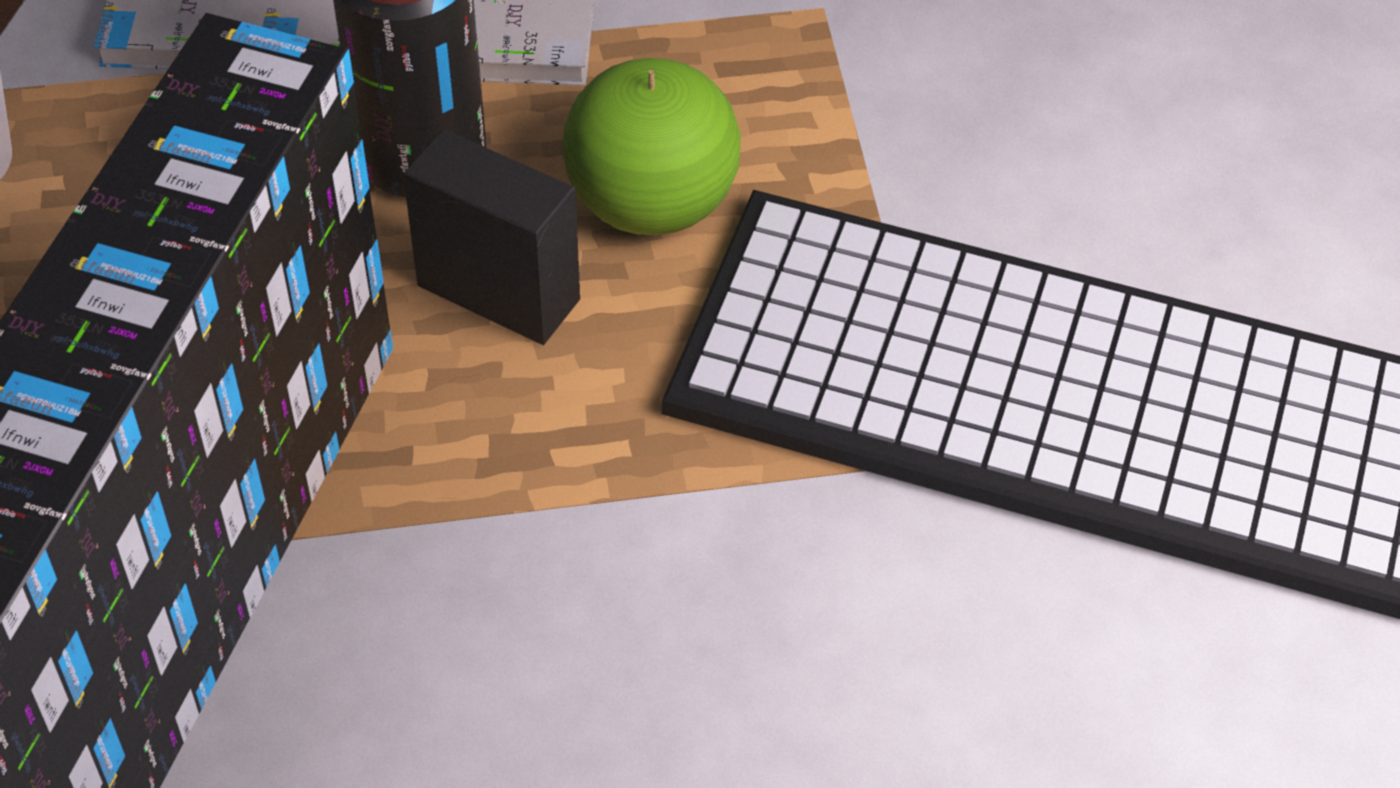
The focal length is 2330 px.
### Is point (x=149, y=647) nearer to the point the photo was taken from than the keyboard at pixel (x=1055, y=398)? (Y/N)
Y

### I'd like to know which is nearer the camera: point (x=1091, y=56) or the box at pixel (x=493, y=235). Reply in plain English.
Of the box at pixel (x=493, y=235) and point (x=1091, y=56), the one nearer the lens is the box at pixel (x=493, y=235).

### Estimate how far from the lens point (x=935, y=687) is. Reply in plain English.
Judging by eye, point (x=935, y=687) is 93.9 centimeters from the camera.

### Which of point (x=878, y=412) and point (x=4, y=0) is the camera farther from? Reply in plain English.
Between point (x=4, y=0) and point (x=878, y=412), the one that lies farther from the camera is point (x=4, y=0).

